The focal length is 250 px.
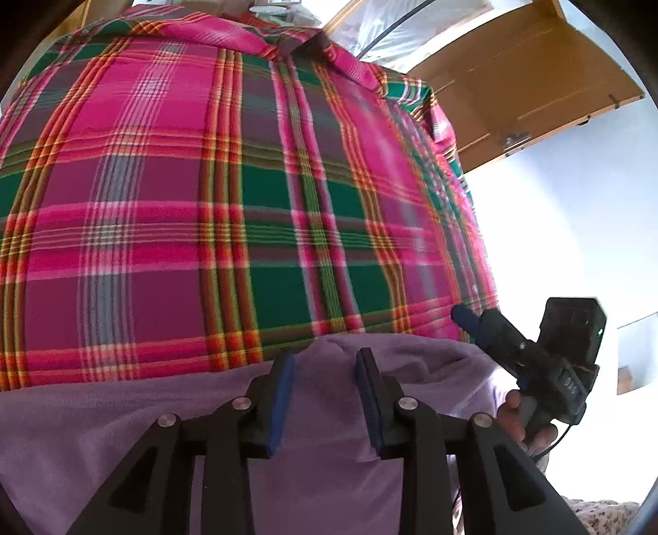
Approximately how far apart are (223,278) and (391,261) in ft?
0.487

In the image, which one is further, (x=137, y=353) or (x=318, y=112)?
(x=318, y=112)

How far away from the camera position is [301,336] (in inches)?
6.02

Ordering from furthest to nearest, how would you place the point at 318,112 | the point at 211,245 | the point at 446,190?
the point at 446,190, the point at 318,112, the point at 211,245

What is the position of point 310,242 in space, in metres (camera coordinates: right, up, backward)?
(-0.011, 0.033, -0.175)

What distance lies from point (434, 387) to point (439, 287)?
0.134m

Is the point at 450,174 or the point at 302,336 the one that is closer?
the point at 302,336

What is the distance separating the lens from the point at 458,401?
0.540 ft

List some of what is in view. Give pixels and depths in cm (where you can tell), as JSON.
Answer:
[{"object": "wooden door", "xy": [535, 74]}, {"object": "plaid bedcover", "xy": [206, 206], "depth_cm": 13.5}]

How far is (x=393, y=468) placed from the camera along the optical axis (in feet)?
0.466

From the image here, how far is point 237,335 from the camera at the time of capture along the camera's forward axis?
130mm

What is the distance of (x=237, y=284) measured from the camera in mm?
137

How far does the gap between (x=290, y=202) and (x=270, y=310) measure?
0.263 ft

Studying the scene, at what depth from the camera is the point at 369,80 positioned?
0.305 m

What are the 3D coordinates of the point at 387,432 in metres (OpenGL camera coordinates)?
(0.020, -0.047, -0.071)

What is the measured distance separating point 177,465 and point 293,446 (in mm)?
77

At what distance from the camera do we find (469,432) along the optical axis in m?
0.065

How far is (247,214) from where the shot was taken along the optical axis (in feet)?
0.495
